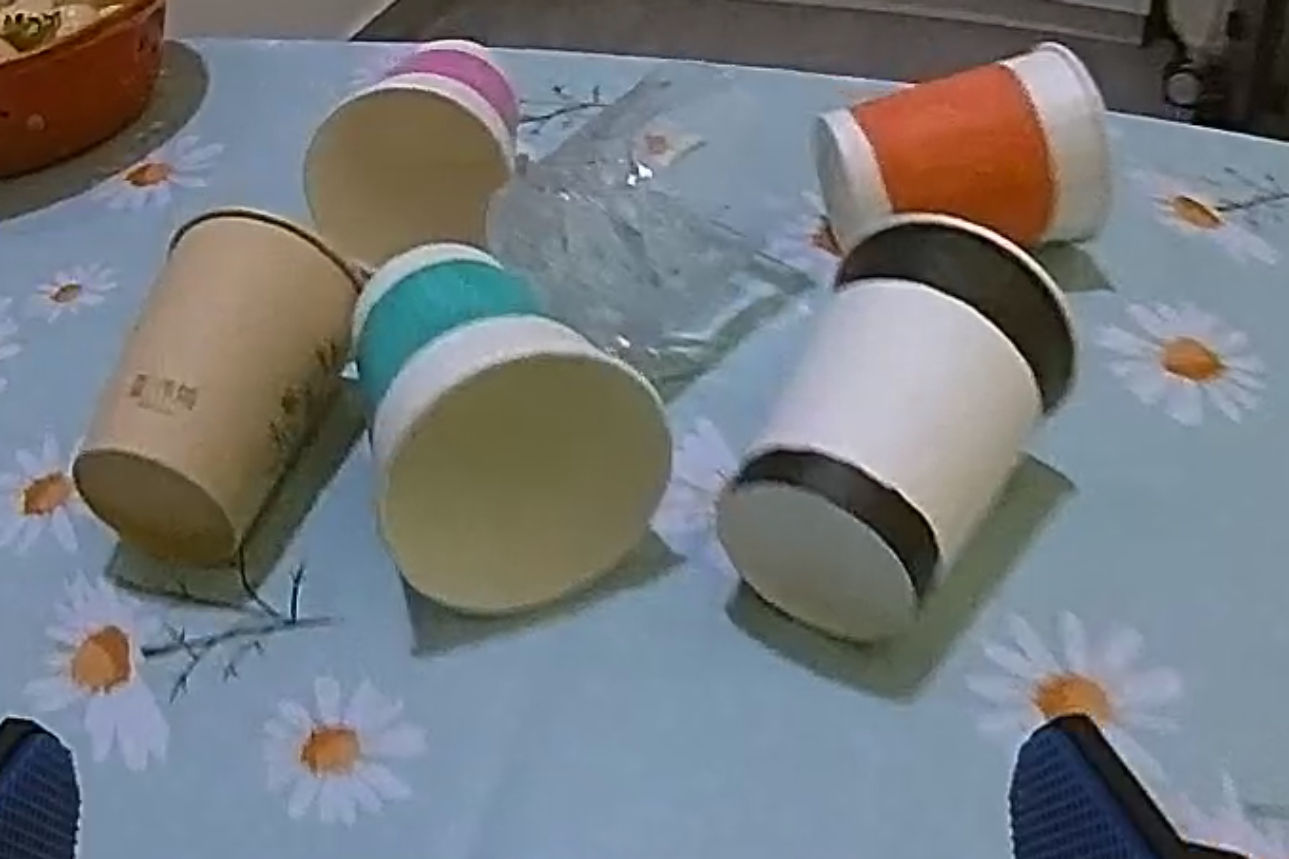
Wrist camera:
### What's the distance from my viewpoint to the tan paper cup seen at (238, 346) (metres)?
Depth: 0.313m.

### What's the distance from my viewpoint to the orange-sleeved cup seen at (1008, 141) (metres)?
Depth: 0.356m.

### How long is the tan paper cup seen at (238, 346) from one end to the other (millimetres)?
close to 103mm

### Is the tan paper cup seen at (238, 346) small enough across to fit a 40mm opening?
nope

